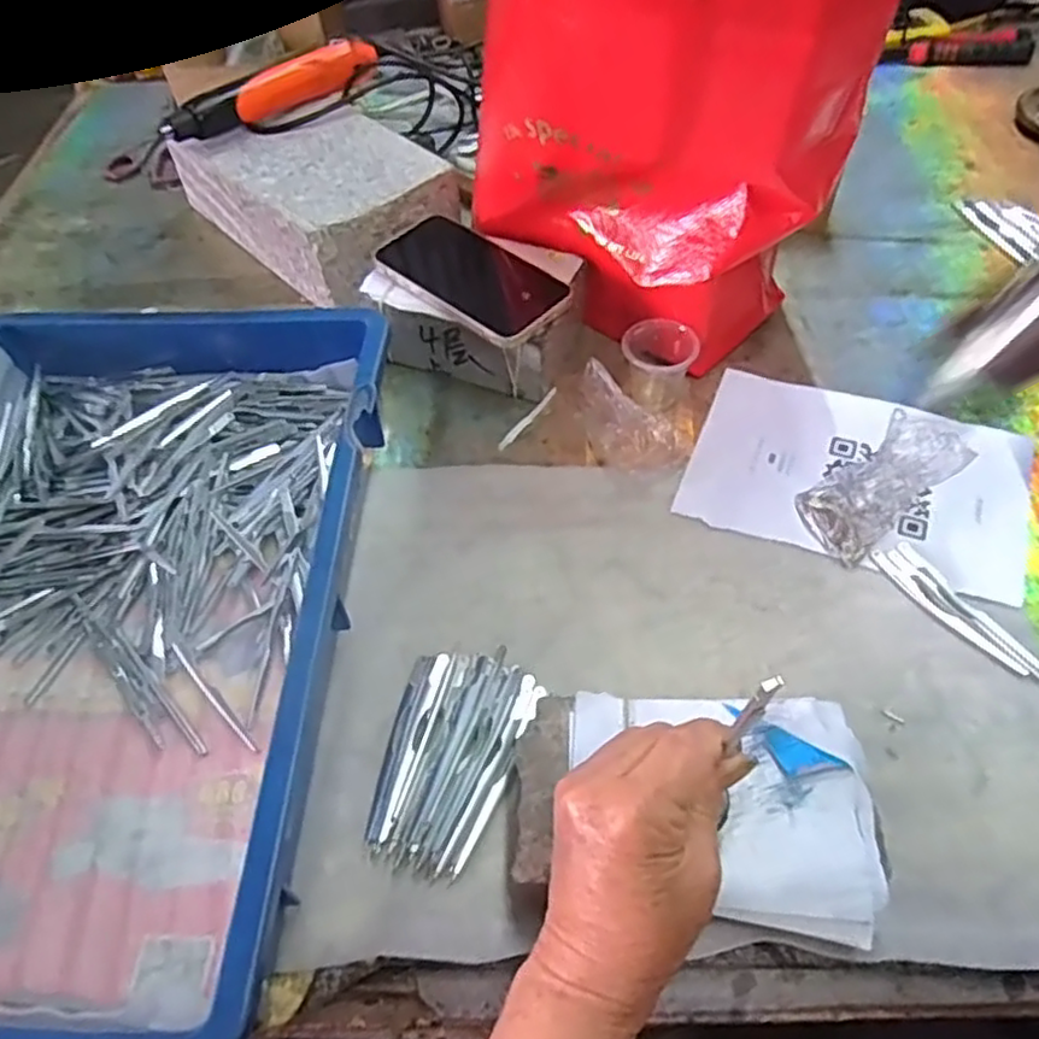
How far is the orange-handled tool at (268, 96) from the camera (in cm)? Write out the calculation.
Edges: (162, 137), (376, 50)
True size across the line of sight ~ 20.1 cm
Size in the image = sqrt((376 - 162)**2 + (137 - 50)**2) = 231 px
Focal length ~ 770 px
Depth = focal length * true size / size in the image = 770 * 20.1 / 231 = 67.0 cm
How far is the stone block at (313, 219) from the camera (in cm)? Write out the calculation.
Edges: (190, 205), (462, 205)
True size across the line of sight ~ 24.1 cm
Size in the image = 462 - 190 = 272 px
Depth = focal length * true size / size in the image = 770 * 24.1 / 272 = 68.2 cm
